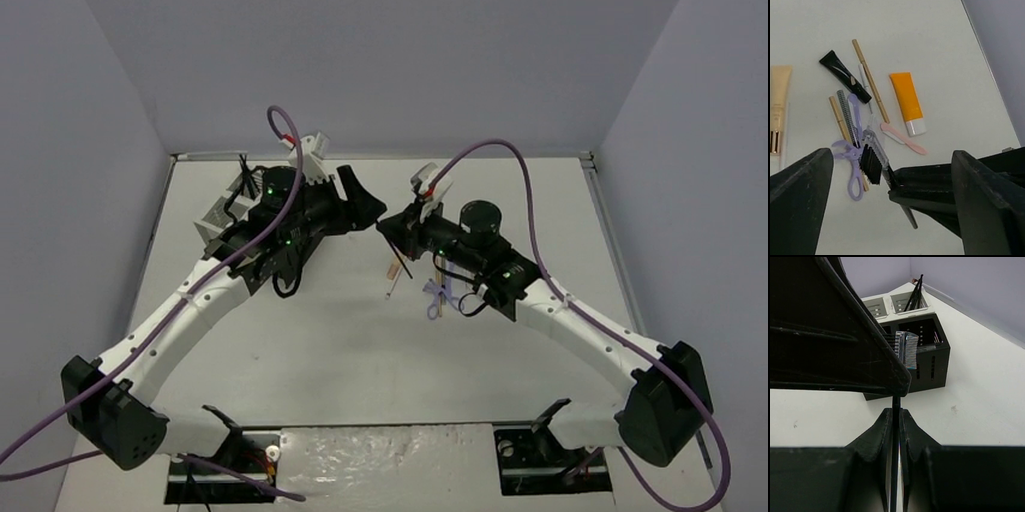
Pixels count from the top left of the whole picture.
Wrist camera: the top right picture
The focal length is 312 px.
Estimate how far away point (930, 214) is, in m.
0.18
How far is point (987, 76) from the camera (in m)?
0.72
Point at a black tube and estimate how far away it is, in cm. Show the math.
Location: (844, 75)
Edge pixels: (825, 55), (869, 99)
Size in the image = √((869 - 825)² + (99 - 55)²) = 62 px
Physical size ≈ 9.6 cm
Depth = focal length × physical size / size in the image = 312 × 9.6 / 62 = 48.3 cm
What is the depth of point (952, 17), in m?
0.70
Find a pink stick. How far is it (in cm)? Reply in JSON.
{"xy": [904, 137], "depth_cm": 53.3}
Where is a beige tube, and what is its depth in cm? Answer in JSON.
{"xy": [779, 105], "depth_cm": 40.6}
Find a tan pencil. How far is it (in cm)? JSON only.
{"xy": [869, 79], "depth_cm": 51.8}
